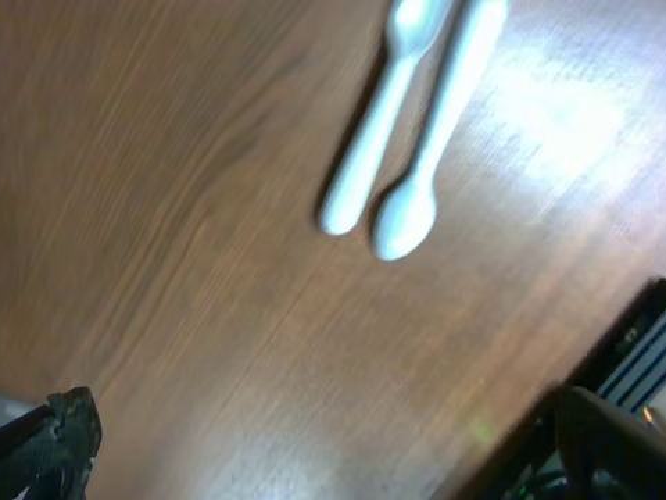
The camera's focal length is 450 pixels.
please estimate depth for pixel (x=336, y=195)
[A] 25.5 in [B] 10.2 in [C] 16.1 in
B
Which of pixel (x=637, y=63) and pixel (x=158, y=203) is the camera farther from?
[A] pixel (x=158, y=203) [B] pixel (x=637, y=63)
B
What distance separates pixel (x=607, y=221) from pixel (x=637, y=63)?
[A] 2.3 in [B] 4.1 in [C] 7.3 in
B
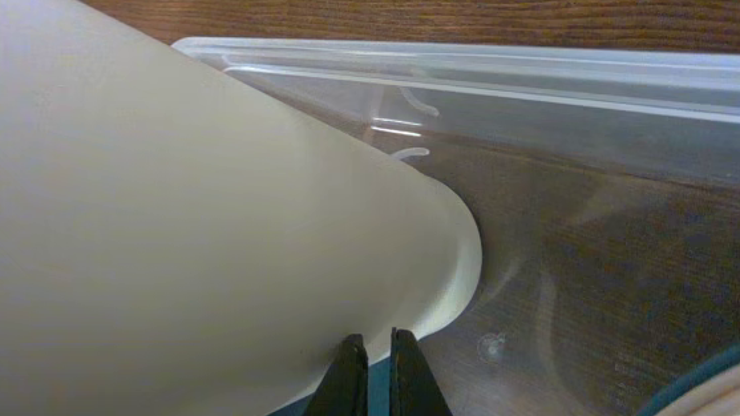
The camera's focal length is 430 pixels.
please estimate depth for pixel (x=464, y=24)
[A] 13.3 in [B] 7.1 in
B
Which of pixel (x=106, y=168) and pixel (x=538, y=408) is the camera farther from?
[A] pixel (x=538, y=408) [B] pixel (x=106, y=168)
A
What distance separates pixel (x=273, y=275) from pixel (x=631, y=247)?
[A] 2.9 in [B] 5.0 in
B
